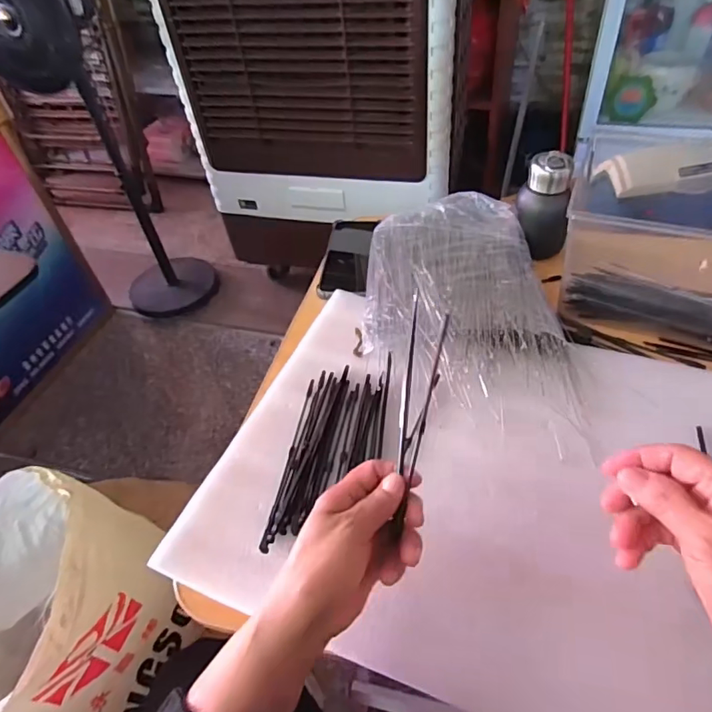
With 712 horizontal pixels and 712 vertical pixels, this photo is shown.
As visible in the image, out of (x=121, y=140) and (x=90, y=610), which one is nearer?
(x=90, y=610)

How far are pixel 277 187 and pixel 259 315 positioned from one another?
44.4cm

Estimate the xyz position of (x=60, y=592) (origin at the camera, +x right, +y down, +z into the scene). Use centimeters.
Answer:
(-27.8, 22.3, 48.9)

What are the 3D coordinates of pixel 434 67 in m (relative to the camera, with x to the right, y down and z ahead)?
(0.176, -0.632, 1.119)

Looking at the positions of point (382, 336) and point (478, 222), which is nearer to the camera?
point (382, 336)

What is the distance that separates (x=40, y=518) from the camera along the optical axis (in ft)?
2.118

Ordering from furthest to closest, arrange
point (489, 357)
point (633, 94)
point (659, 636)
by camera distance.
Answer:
point (633, 94), point (489, 357), point (659, 636)

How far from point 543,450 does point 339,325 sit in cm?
26.4

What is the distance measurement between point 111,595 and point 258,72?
43.86 inches

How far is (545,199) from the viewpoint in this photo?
24.87 inches

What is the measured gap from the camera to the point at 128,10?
76.63 inches

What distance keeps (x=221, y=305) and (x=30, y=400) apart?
630 millimetres

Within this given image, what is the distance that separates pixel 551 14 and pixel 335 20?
1.213 metres

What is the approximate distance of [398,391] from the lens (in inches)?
20.90

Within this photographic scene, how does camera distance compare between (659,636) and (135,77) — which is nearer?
(659,636)

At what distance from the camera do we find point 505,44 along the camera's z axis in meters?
1.604

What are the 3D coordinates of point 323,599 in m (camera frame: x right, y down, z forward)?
(-0.020, 0.153, 0.319)

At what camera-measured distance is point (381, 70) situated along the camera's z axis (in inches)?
44.82

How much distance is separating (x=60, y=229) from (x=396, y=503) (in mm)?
1560

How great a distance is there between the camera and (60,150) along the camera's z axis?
2.217 metres

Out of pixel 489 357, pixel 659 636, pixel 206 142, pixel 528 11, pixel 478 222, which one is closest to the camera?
pixel 659 636

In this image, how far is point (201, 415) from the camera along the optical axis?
4.934 ft

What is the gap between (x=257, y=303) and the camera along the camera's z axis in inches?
68.34
